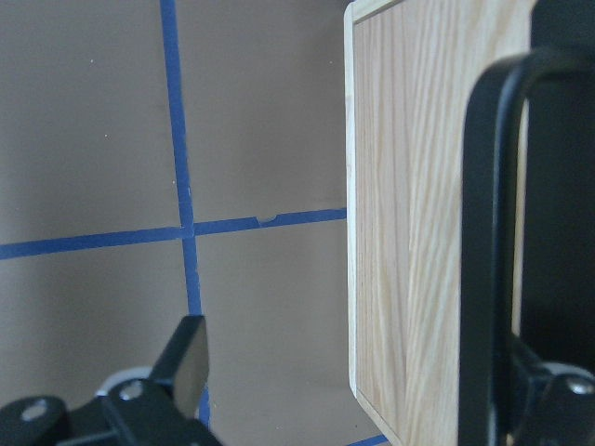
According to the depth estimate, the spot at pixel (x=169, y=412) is 9.2 cm from the camera.
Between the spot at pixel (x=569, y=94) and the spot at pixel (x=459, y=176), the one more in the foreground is the spot at pixel (x=569, y=94).
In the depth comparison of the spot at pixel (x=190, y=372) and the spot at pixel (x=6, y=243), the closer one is the spot at pixel (x=190, y=372).
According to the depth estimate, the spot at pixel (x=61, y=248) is 30.5 cm from the camera.
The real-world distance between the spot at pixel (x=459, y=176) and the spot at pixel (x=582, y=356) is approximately 11.6 cm.
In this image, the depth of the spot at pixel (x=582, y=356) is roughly 13.3 cm.
